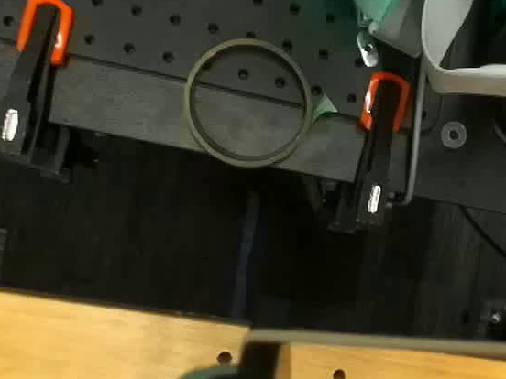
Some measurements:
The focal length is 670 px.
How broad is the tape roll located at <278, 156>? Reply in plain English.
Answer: To grasp the tape roll located at <278, 156>, the gripper must open about 0.085 m.
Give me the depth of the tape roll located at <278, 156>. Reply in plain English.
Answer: The estimated depth of the tape roll located at <278, 156> from the camera is 0.448 m.
